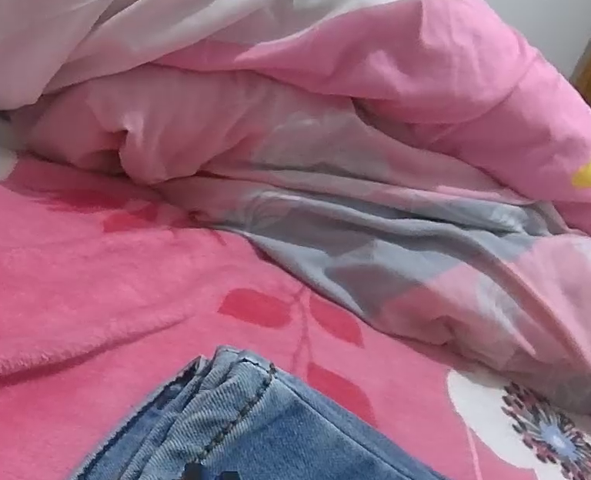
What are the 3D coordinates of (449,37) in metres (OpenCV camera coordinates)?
(0.115, -0.151, 0.396)

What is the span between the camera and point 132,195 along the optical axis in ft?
1.293

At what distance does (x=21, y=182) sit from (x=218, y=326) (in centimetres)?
16.5

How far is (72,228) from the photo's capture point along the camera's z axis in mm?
321

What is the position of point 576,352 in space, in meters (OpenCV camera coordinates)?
(0.245, 0.085, 0.447)

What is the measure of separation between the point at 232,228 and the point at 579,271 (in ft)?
0.989

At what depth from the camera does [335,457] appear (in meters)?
0.178

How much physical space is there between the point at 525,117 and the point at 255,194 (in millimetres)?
231

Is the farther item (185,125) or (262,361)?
(185,125)

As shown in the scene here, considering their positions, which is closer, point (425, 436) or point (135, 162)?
point (425, 436)

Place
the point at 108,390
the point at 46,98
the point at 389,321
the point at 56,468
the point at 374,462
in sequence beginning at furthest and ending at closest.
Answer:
the point at 389,321, the point at 46,98, the point at 108,390, the point at 374,462, the point at 56,468

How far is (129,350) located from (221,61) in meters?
0.198

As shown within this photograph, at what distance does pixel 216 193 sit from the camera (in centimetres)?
41.7

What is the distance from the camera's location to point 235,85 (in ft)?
1.214

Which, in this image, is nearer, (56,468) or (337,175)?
(56,468)

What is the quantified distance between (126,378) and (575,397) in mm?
451

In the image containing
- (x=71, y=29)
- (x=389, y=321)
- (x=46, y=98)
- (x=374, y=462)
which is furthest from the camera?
(x=389, y=321)

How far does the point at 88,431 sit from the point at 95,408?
1.3 centimetres

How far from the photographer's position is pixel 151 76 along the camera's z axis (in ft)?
1.134

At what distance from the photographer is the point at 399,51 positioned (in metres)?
0.386

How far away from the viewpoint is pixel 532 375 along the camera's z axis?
18.57 inches

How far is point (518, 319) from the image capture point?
1.427ft

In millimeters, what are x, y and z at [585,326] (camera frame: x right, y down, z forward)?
(257, 63, 456)
